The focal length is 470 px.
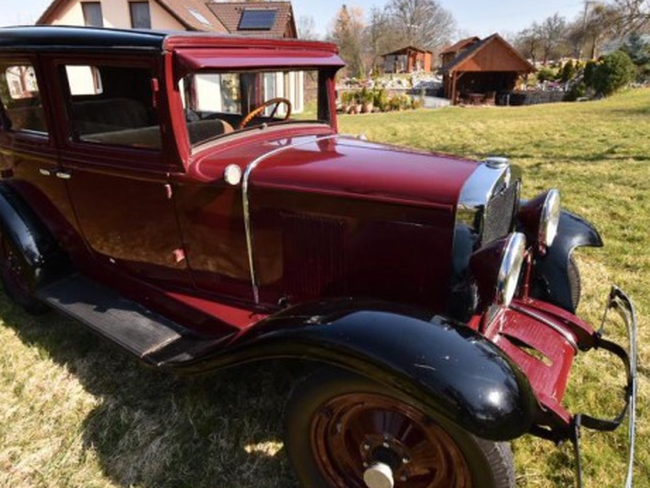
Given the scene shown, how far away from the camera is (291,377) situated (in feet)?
10.2

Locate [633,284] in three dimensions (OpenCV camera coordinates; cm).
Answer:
(273, 35, 421)

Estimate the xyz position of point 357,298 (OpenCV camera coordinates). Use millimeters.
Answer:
(152, 252, 2227)

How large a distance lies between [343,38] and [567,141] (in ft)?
118

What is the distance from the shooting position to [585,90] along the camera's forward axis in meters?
24.3

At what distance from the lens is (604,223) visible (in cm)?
561

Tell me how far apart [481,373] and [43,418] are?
256 centimetres

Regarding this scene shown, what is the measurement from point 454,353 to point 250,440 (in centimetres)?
143

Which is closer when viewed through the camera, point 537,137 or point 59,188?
point 59,188

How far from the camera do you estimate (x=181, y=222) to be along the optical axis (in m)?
2.82

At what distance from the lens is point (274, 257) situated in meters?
2.65

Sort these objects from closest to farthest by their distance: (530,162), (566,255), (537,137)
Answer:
1. (566,255)
2. (530,162)
3. (537,137)

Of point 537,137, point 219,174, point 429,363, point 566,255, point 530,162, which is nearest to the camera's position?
point 429,363

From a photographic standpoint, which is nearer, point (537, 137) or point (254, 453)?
point (254, 453)

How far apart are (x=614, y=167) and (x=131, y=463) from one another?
28.4ft

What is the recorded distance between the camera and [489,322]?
92.7 inches

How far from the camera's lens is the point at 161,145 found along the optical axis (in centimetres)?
264

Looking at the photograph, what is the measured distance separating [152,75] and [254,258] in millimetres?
1121

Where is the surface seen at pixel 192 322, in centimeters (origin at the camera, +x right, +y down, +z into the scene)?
(-82, 48, 295)

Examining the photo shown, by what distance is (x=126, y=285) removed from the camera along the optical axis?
10.9 feet

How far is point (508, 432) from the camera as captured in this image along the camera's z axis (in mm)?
1641

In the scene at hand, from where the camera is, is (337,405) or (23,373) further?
(23,373)

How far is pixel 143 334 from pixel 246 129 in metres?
1.42
